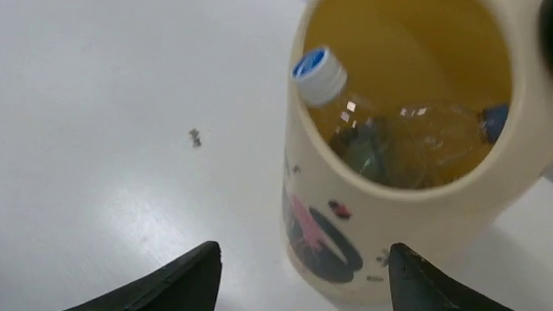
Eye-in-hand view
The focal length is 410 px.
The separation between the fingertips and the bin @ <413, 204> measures 103 millimeters.
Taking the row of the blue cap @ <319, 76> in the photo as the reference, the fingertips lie below it.
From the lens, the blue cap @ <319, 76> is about 243 millimeters away.
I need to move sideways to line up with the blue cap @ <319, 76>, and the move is 5 millimeters right.
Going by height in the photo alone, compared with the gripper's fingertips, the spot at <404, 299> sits lower.
